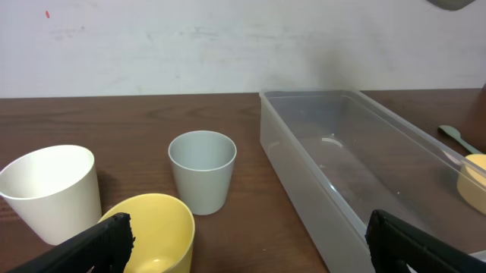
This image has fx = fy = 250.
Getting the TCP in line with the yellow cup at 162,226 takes 7.7 cm left and 10.7 cm down.
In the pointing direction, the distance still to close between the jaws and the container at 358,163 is 28.6 cm.
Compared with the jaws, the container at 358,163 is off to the right.
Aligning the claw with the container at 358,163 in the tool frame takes 19.4 cm right and 15.2 cm down.
